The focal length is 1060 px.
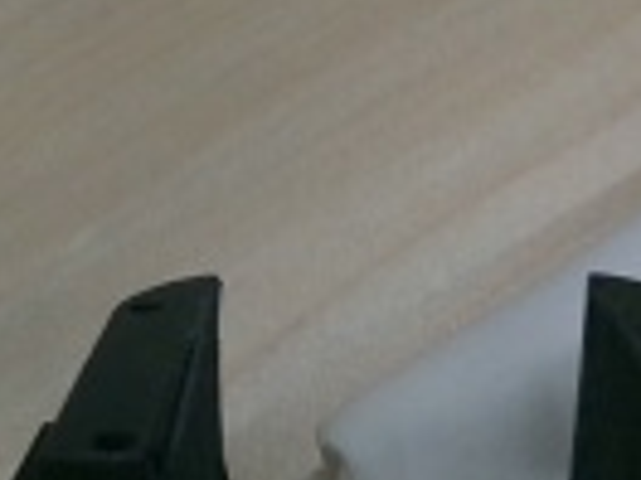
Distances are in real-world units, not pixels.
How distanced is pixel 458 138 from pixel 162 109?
0.05m

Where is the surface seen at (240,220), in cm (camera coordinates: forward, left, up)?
(16.6, 1.3, 0.3)

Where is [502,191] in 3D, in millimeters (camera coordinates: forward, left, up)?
(170, -29, 8)

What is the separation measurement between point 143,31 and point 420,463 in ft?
0.30

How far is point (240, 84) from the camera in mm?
176

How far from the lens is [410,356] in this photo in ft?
0.52

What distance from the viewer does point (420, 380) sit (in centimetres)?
13.2

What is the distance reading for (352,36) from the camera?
0.18 m

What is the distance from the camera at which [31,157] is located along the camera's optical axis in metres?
0.17

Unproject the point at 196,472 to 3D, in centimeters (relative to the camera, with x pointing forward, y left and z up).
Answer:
(9.0, 1.1, -2.0)

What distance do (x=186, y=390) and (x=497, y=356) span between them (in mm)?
55

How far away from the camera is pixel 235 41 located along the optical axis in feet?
0.59

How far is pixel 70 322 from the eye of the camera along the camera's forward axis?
15.8cm

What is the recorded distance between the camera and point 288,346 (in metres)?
0.16

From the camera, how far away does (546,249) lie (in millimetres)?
167
